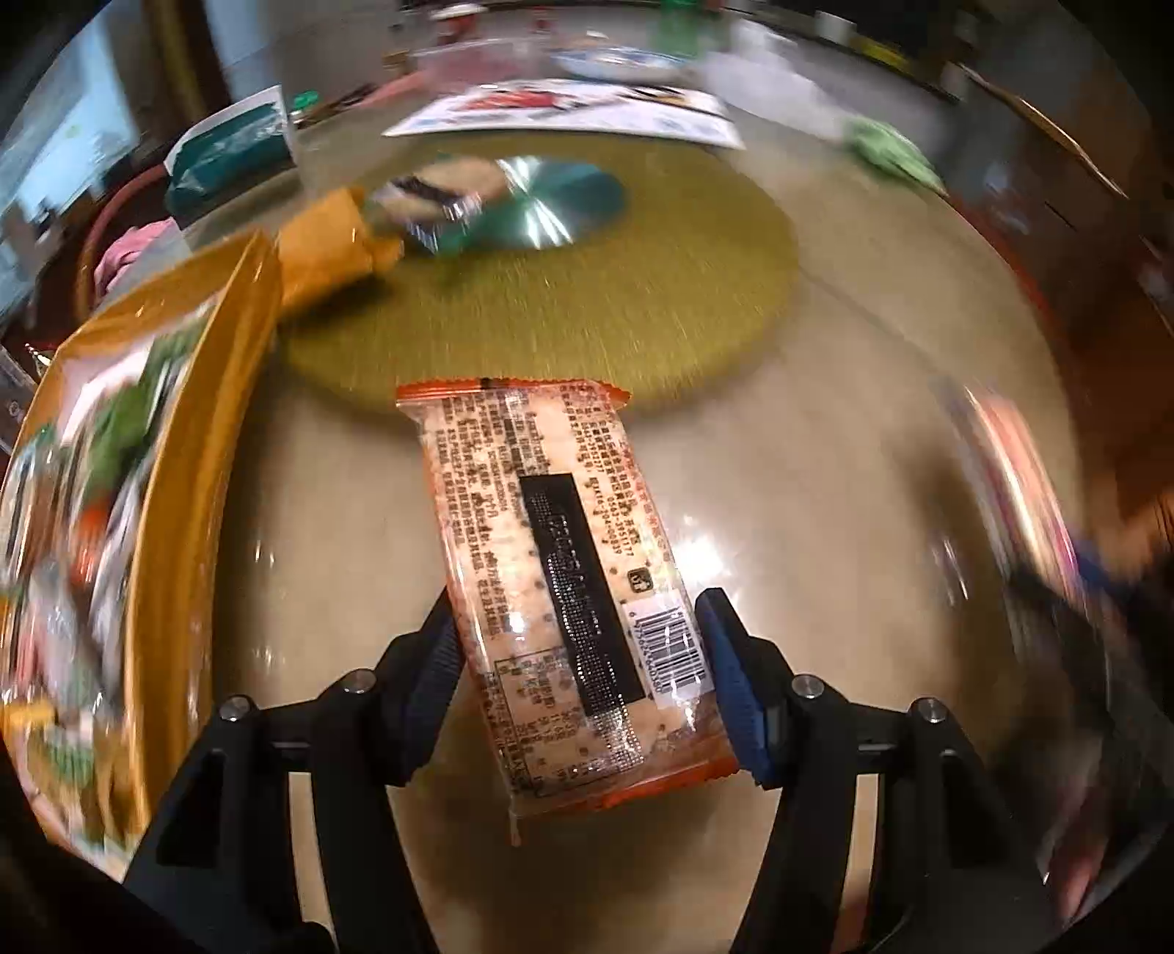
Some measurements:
Q: will need to grip the orange-edged cracker pack located at [543, 528], how wide is it
Tell me briefly.
A: Somewhere near 5.3 cm.
Q: the orange-edged cracker pack located at [543, 528] or the green disc located at [543, 198] nearer to camera
Answer in a sentence.
A: That would be the orange-edged cracker pack.
Q: Would you say the gold turntable located at [624, 293] or the yellow-orange tray located at [198, 440] is farther from the camera? Answer in a sentence.
A: That would be the gold turntable.
